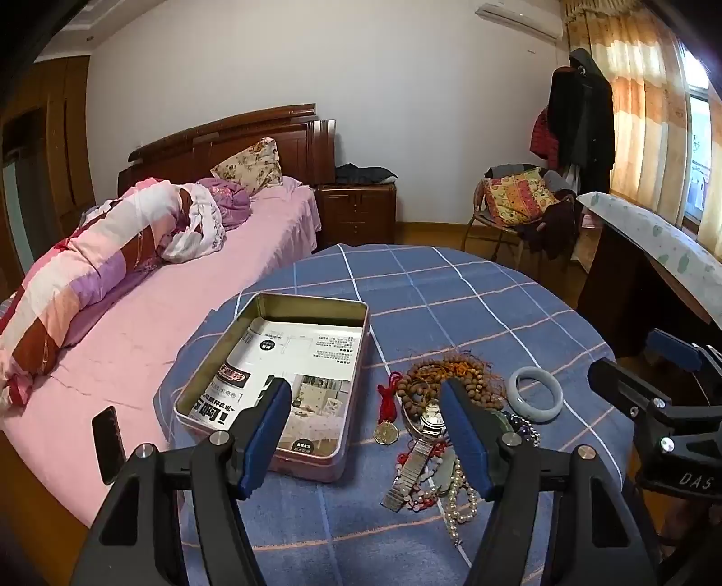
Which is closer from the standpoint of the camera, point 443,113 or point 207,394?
point 207,394

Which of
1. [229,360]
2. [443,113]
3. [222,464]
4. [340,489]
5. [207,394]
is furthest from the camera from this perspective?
[443,113]

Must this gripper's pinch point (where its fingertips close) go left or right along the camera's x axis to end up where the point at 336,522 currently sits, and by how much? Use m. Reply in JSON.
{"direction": "left", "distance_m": 0.020}

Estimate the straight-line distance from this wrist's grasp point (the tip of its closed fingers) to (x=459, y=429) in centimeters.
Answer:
5.5

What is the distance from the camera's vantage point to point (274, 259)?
94.9 cm

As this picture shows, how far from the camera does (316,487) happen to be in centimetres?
19.1

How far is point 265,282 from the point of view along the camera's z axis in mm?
438

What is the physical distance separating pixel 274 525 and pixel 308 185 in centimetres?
193.8

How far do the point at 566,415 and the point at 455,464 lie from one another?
147 millimetres

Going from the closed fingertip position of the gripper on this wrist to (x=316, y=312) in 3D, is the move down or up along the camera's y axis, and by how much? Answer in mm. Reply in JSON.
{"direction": "up", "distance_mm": 33}

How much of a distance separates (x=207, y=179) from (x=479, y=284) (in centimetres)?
141.9

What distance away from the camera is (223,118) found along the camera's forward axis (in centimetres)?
154.6

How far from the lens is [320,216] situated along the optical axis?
1789mm

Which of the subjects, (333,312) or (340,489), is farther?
(333,312)

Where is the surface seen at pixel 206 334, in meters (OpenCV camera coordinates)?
(-0.213, 0.032, 0.336)

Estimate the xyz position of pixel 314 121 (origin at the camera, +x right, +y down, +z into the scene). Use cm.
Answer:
(-34.2, -131.8, 158.9)

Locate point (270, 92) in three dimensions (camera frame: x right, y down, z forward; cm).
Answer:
(-69.8, -165.0, 152.7)

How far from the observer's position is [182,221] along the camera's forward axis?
0.932 meters

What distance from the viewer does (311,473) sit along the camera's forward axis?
0.610 ft

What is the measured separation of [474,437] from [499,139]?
248.5cm

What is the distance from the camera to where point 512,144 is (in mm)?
1783

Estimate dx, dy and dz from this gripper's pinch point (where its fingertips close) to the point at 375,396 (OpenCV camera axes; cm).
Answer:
(1.3, 5.3, 14.5)

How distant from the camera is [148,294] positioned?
691 mm

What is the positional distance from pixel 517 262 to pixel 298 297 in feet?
4.299

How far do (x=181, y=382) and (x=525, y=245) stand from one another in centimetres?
148.1

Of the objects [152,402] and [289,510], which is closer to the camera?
[289,510]

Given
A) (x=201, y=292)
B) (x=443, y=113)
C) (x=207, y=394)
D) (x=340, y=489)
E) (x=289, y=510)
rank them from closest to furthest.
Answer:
1. (x=289, y=510)
2. (x=340, y=489)
3. (x=207, y=394)
4. (x=201, y=292)
5. (x=443, y=113)
